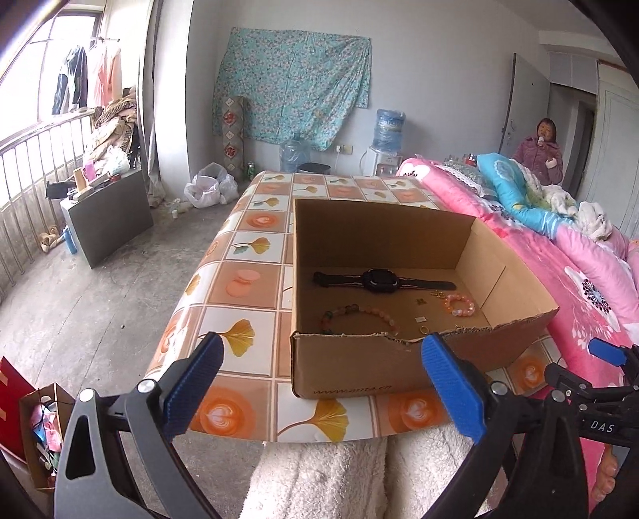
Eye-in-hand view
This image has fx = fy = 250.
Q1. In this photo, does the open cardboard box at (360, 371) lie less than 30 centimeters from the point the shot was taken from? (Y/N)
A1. Y

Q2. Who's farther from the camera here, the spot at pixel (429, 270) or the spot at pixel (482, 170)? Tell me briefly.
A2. The spot at pixel (482, 170) is further away.

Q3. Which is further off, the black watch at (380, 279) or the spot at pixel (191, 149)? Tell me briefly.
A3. That's the spot at pixel (191, 149).

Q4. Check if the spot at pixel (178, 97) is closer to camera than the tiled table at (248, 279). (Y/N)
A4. N

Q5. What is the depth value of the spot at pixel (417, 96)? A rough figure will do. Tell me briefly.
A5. 170 centimeters.

